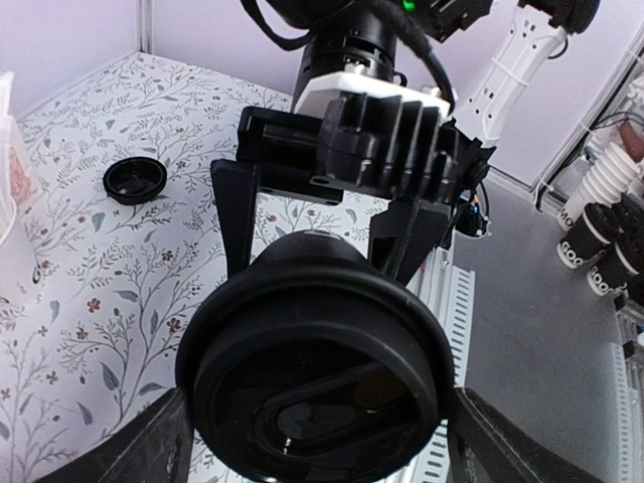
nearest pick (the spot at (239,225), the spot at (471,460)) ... spot at (471,460)
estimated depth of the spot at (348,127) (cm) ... 8
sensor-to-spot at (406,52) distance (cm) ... 58
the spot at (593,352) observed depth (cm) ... 42
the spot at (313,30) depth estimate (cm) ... 16
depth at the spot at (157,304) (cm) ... 33
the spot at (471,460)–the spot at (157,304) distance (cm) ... 34
